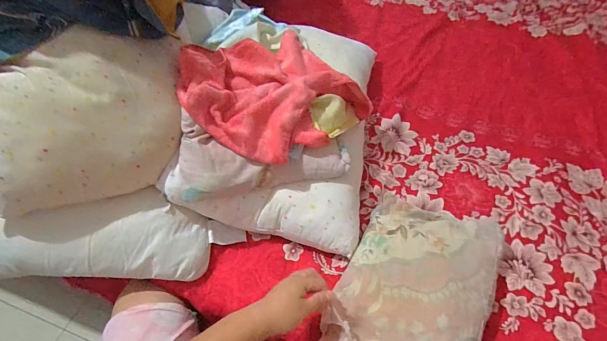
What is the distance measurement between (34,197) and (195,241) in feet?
0.839

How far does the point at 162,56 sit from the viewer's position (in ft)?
1.893

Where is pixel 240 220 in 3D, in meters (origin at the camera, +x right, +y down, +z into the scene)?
(-0.124, 0.098, 0.642)

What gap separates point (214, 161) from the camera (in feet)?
1.906

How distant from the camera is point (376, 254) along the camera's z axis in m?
0.589

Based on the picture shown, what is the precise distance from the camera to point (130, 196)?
590 mm

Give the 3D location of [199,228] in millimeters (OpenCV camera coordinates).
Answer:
(-200, 111, 626)

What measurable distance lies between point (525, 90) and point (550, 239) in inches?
19.98

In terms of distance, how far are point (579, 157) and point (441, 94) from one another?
368mm

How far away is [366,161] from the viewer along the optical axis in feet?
2.550

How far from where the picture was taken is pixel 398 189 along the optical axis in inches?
29.44

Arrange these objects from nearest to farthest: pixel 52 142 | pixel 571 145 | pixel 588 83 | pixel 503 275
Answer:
pixel 52 142 → pixel 503 275 → pixel 571 145 → pixel 588 83

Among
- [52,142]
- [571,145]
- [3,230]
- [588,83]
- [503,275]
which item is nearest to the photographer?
[52,142]

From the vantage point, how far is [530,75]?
3.323 feet

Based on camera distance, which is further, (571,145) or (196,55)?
(571,145)

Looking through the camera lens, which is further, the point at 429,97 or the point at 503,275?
the point at 429,97

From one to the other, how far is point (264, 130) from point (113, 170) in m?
0.262

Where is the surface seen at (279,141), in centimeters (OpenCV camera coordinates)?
(-4.3, -5.2, 59.0)

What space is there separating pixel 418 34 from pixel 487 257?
2.718 ft

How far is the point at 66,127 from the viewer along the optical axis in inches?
19.56

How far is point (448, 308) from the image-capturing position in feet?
1.712

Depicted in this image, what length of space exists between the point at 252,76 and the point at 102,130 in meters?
0.274

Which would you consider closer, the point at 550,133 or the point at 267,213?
the point at 267,213
